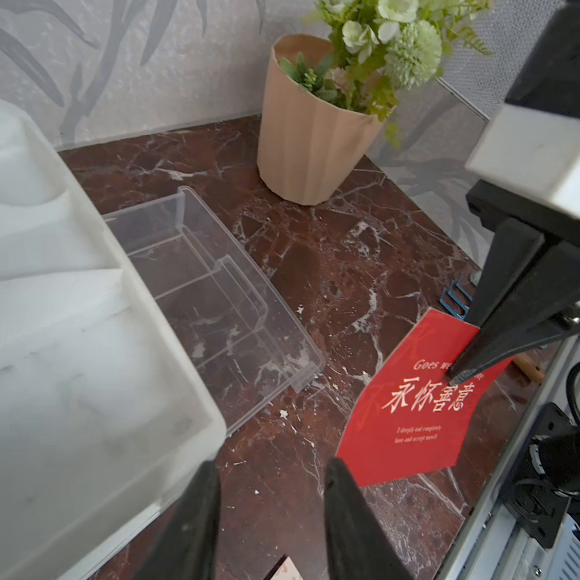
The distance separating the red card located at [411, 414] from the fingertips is 109 millimeters.
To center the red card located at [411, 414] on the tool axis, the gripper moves 74 millimeters to the right and 46 millimeters down.
